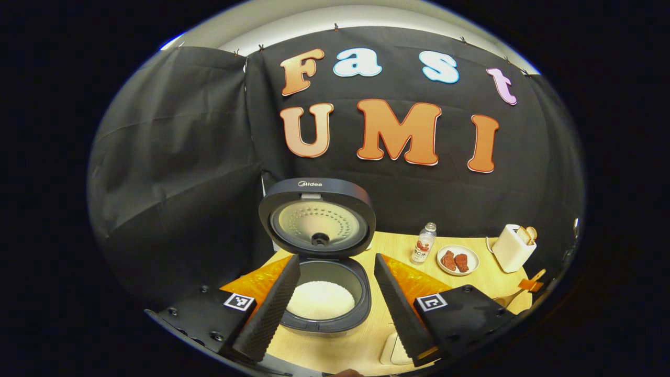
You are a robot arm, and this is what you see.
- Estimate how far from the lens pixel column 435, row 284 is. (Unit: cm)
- About 8.0 cm
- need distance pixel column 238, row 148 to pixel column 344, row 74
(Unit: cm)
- About 75.2 cm
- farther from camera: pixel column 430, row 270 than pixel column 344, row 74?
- No
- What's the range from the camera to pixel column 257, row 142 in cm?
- About 97.9 cm
